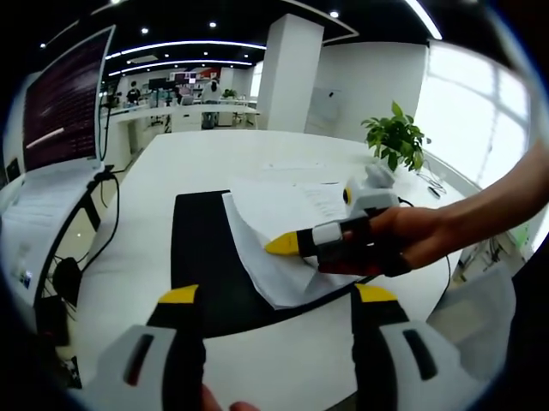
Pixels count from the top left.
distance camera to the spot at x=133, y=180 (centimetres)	41
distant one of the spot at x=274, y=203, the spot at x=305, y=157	spot at x=305, y=157
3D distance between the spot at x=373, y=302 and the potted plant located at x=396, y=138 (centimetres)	95
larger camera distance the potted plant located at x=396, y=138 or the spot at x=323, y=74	spot at x=323, y=74
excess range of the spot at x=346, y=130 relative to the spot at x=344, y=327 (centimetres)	265
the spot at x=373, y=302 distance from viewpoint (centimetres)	7
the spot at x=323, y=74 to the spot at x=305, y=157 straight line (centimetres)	344
